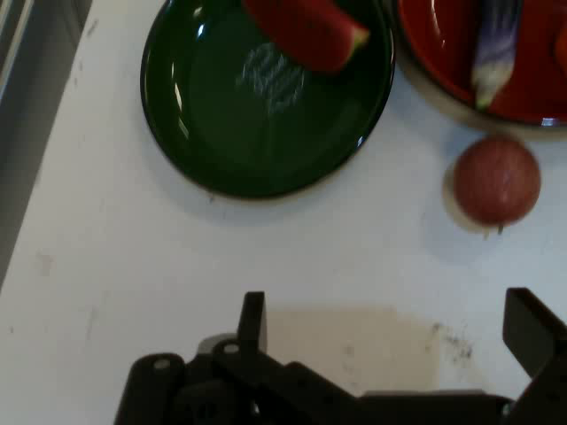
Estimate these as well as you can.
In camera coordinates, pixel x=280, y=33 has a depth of 18.1 inches.
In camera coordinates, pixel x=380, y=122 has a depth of 18.0 inches.
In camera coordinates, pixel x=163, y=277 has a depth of 19.3 inches.
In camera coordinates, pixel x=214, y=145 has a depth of 19.3 inches.
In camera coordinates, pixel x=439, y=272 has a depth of 16.9 inches.
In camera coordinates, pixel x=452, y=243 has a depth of 17.0 inches.
